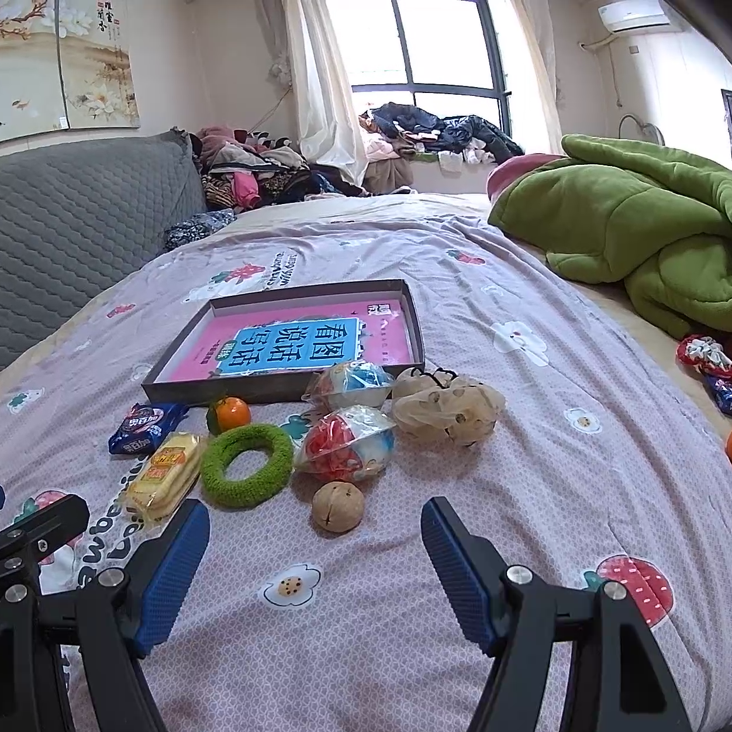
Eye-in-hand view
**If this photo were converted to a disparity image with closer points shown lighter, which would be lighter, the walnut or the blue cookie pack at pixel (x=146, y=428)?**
the walnut

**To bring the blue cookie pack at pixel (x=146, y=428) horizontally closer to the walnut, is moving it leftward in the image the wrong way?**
yes

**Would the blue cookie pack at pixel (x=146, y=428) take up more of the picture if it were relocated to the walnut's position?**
yes

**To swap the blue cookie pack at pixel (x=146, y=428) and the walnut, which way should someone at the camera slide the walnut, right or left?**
left

